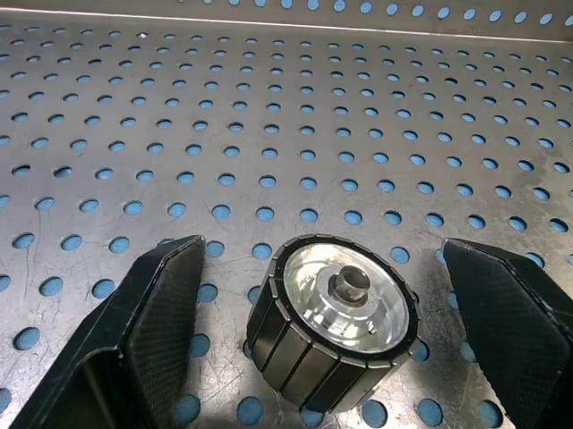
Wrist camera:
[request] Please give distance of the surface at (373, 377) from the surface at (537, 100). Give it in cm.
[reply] 19 centimeters.
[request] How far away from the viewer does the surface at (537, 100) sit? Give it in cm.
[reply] 19 centimeters.
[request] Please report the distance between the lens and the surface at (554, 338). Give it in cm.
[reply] 6 centimeters.
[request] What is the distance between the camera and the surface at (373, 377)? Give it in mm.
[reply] 76 millimeters.
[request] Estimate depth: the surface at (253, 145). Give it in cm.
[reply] 15 centimeters.
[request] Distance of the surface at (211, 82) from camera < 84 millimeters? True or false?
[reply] False.
